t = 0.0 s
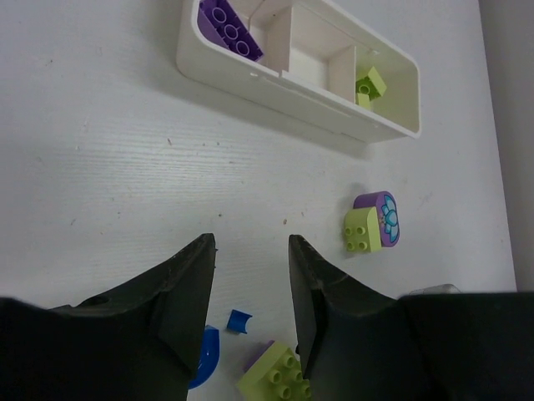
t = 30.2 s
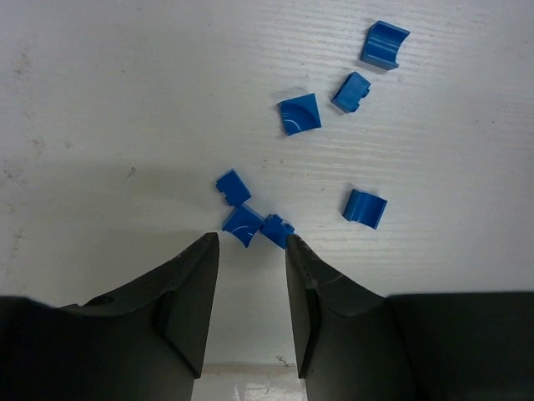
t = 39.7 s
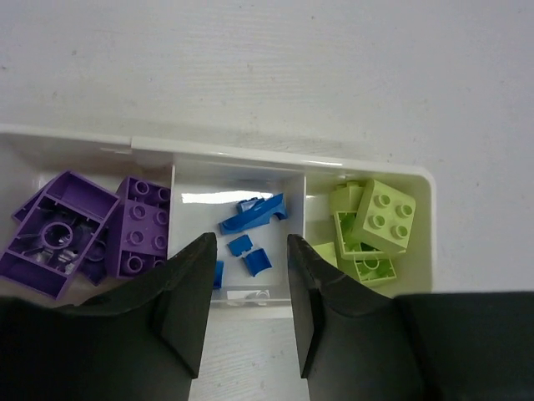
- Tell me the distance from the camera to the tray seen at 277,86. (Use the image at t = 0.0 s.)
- approximately 270 mm
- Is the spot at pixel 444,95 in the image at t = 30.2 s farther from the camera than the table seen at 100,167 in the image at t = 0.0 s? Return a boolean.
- false
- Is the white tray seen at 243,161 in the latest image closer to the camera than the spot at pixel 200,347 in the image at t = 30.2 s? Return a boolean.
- false
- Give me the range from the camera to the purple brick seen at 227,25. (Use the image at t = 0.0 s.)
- approximately 276 mm
